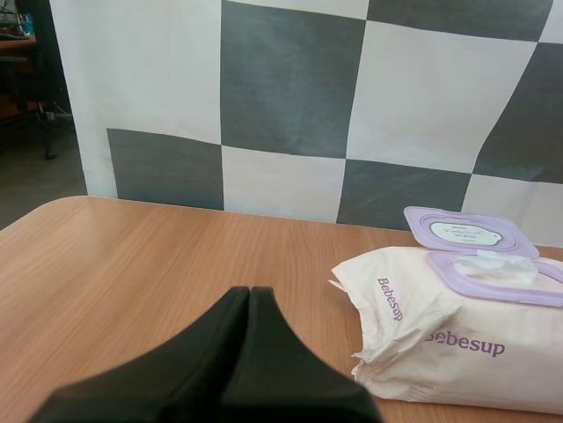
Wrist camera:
Question: Which one is less deep in the scene, the surface at (523, 35) or the surface at (164, 107)? Answer in a sentence.
Answer: Of the surface at (523, 35) and the surface at (164, 107), the camera is closer to the surface at (523, 35).

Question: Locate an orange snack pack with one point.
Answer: I can't see the orange snack pack here.

Question: Say the depth of the pack at (457, 330). Answer in centimetres. Answer in a sentence.
Answer: The pack at (457, 330) lies at roughly 21.2 cm from the camera.

